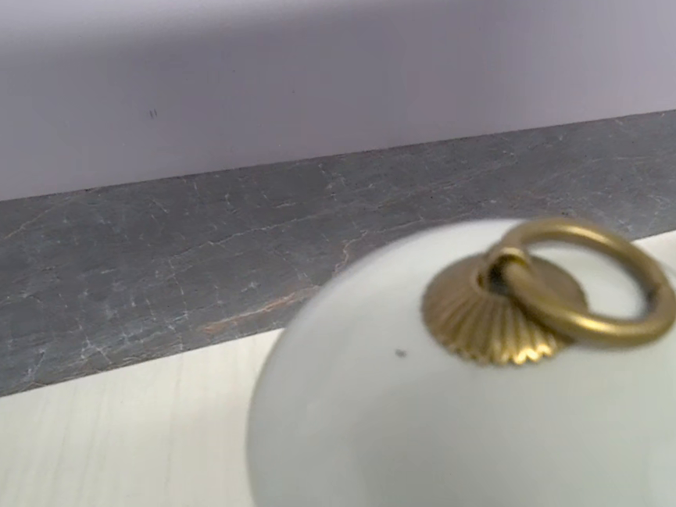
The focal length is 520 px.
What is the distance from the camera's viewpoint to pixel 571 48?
477 millimetres

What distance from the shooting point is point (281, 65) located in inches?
18.64

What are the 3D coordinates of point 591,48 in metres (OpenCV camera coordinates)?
(0.239, -0.183, 0.476)

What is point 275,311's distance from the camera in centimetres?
32.3

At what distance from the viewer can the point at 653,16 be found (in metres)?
0.465

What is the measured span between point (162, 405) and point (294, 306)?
0.141 metres

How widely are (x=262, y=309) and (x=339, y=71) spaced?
23.7 cm

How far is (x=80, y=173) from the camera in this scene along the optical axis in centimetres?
50.6

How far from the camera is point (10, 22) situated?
0.451 m

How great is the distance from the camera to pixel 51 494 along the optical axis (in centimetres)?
16.7

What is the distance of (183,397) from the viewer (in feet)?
0.618

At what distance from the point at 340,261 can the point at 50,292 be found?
0.175 metres

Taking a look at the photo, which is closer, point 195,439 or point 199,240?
point 195,439

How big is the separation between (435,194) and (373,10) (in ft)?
0.517

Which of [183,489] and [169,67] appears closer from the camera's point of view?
[183,489]

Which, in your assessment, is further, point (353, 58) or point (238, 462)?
point (353, 58)

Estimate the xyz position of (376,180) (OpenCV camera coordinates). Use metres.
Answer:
(0.034, -0.054, 0.433)

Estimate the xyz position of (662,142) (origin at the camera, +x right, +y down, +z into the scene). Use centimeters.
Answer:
(28.5, -9.4, 42.4)

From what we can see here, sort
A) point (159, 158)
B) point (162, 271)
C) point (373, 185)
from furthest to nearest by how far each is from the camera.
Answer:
point (159, 158), point (373, 185), point (162, 271)

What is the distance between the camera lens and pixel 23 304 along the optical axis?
14.39 inches

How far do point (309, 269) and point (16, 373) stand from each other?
0.158 m

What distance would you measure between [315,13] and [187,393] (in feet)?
1.143

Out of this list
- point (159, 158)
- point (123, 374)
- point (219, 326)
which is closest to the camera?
point (123, 374)
